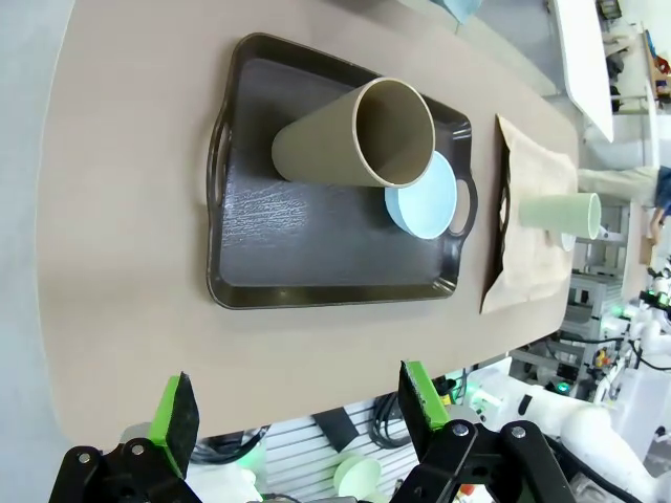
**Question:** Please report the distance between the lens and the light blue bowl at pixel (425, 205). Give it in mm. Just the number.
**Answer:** 461

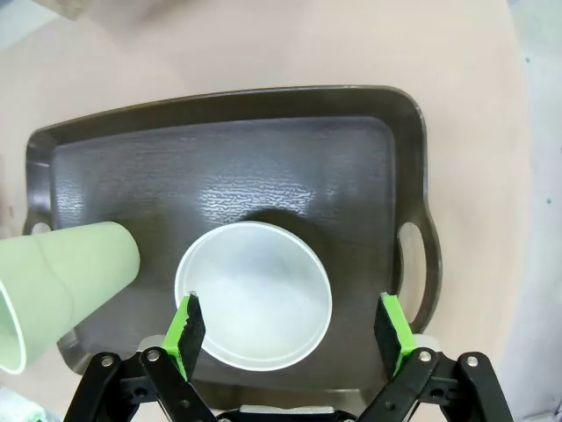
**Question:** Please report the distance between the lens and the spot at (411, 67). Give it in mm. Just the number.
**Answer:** 227

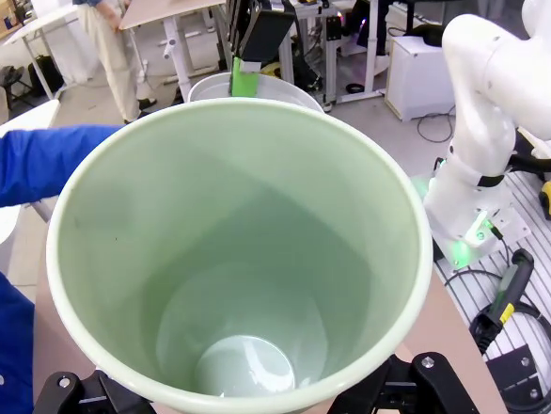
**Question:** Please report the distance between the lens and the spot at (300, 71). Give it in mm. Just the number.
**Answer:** 2063

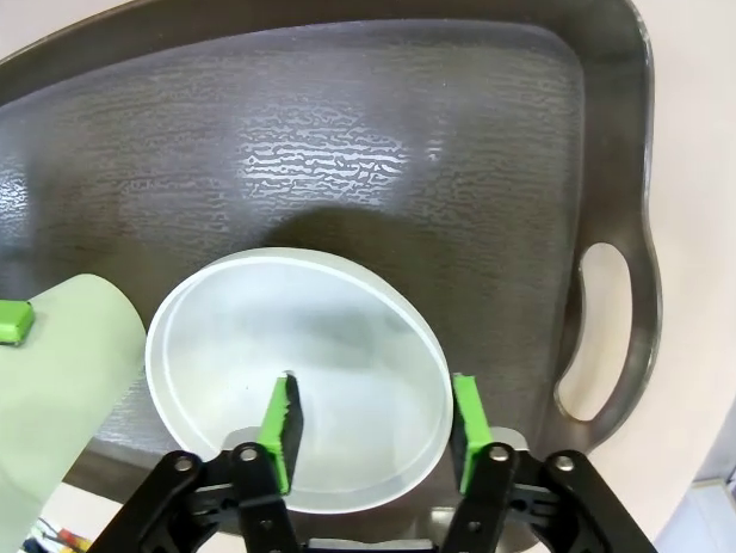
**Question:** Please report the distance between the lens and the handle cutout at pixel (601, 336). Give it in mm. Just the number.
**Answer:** 176

